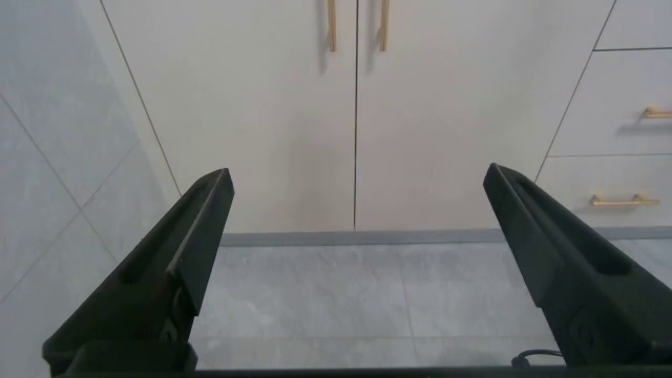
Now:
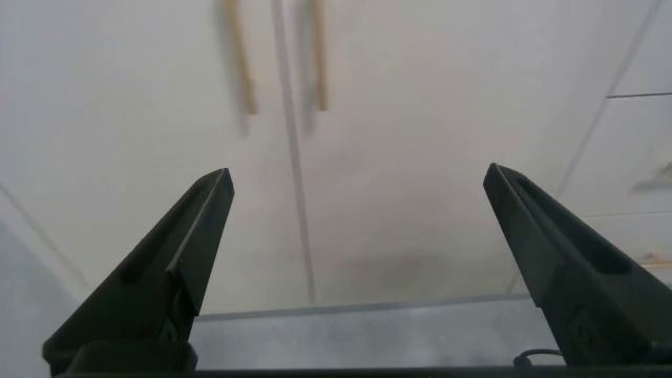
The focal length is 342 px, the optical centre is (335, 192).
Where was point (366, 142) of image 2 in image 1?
[411, 78]
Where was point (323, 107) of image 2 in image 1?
[384, 48]
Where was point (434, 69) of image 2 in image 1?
[463, 22]
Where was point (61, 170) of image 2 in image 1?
[194, 92]
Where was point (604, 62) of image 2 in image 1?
[587, 20]
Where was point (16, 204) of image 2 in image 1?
[157, 118]
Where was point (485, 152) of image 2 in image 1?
[498, 91]
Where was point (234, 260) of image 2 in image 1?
[300, 179]
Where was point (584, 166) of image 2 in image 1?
[576, 107]
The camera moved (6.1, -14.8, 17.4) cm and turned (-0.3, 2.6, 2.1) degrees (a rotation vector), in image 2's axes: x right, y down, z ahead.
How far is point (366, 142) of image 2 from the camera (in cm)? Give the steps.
Match in image 1: (411, 78)
Lens distortion: small
Corrected for the turn = (411, 78) rotated by (0.3, -2.6, -2.1) degrees = (391, 75)
Disparity in y = 75 - 142 = -67 px
Pixels from centre = 75 - 192 = -117 px
Depth = (focal length * move down - pixels from centre * move ahead) / disparity = (342 * (-14.8) - (-117) * 17.4) / (-67) = (-5061.6 - (-2035.8)) / (-67) = -3025.8 / (-67) = 45.2 cm
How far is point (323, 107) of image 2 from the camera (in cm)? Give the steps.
Match in image 1: (384, 48)
Lens distortion: small
Corrected for the turn = (384, 48) rotated by (0.3, -2.6, -2.1) degrees = (363, 45)
Disparity in y = 45 - 107 = -62 px
Pixels from centre = 45 - 192 = -147 px
Depth = (focal length * move down - pixels from centre * move ahead) / disparity = (342 * (-14.8) - (-147) * 17.4) / (-62) = (-5061.6 - (-2557.8)) / (-62) = -2503.8 / (-62) = 40.4 cm
